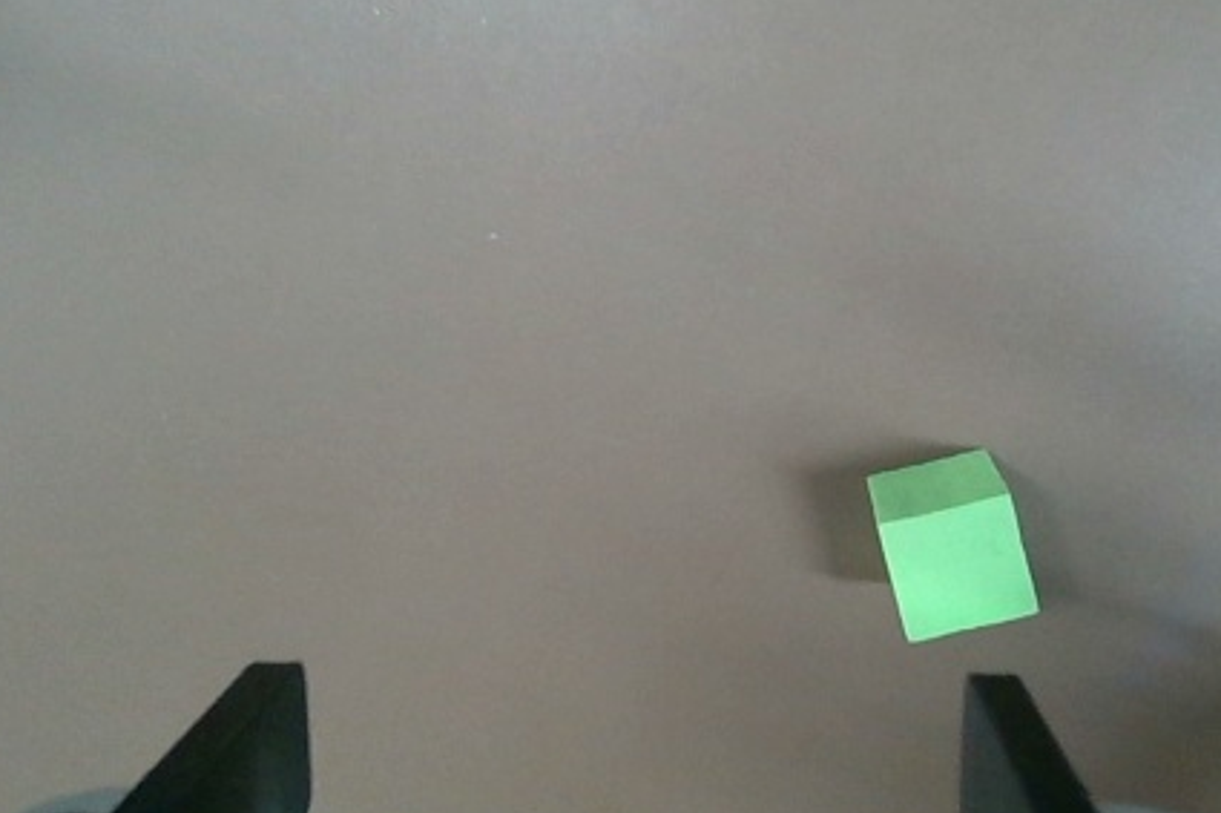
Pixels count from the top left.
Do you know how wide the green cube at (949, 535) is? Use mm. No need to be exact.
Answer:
61
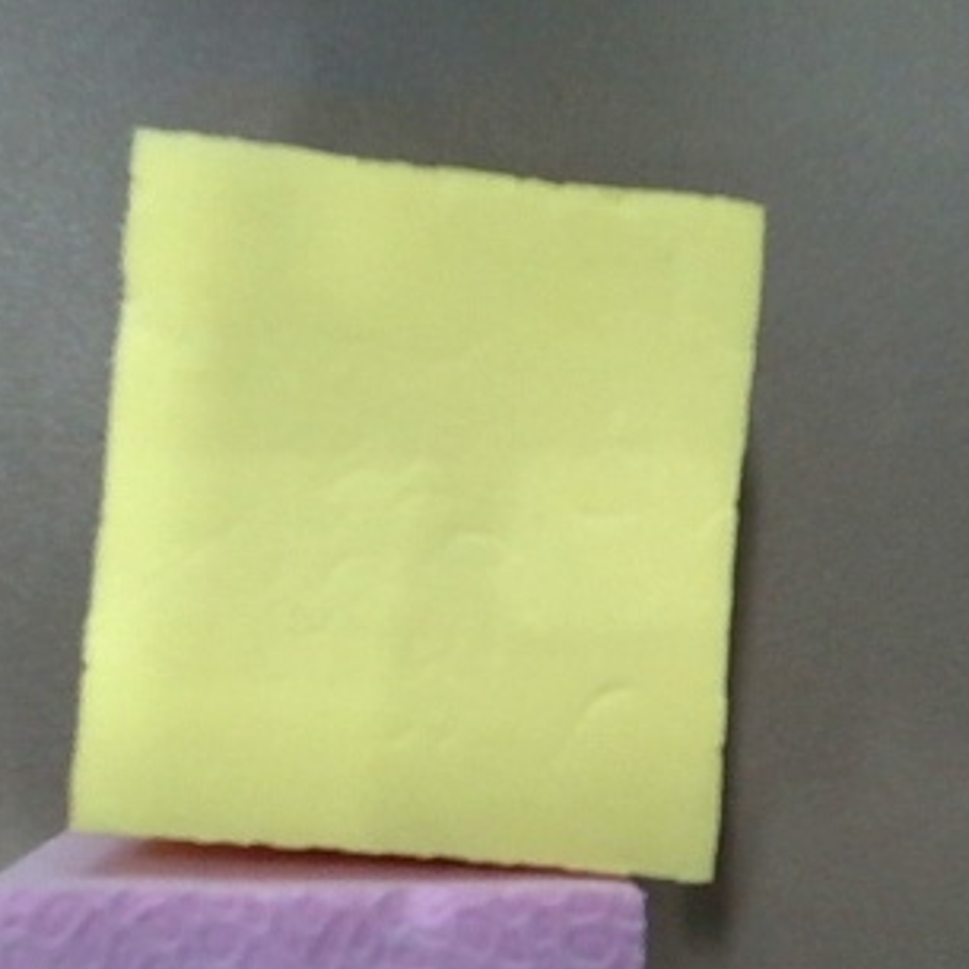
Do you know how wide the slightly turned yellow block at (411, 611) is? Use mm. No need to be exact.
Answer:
57
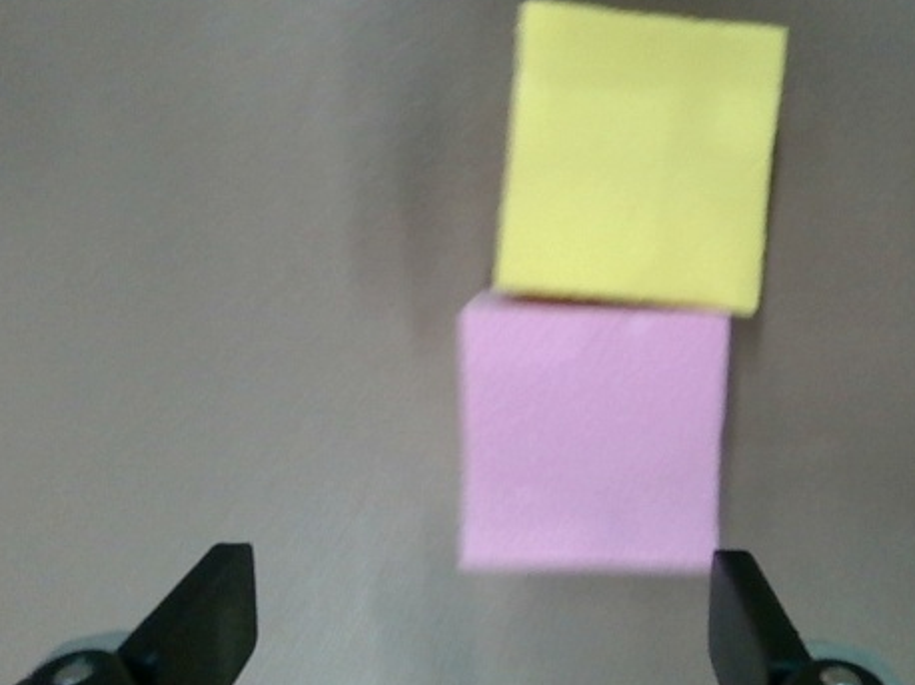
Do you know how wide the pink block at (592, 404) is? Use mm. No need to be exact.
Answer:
57
